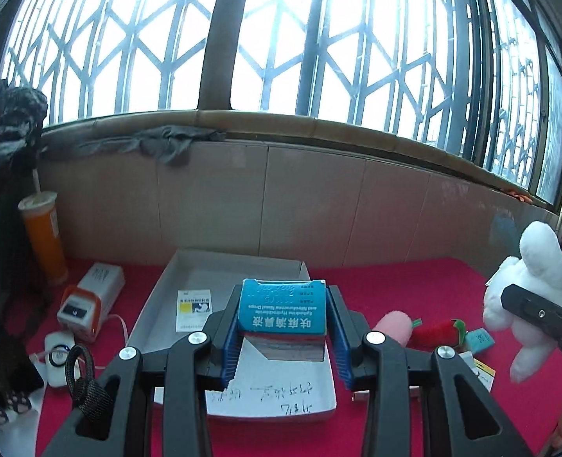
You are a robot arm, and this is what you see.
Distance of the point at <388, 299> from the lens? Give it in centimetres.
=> about 43.9 cm
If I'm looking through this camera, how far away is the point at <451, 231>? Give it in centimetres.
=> about 58.7 cm
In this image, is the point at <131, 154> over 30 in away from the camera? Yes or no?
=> no
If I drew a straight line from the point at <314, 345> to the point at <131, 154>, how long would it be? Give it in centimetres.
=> about 41.8 cm
